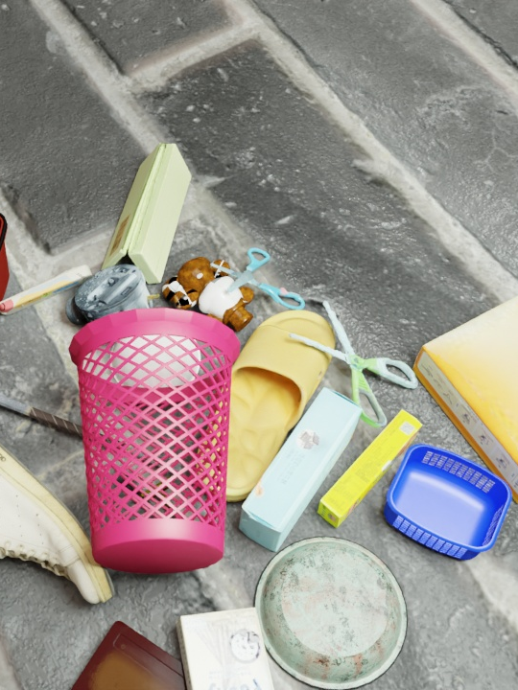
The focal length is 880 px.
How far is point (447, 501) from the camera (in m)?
0.906
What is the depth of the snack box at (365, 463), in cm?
96.8
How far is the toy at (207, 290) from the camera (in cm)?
107.9
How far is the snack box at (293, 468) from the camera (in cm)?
95.3
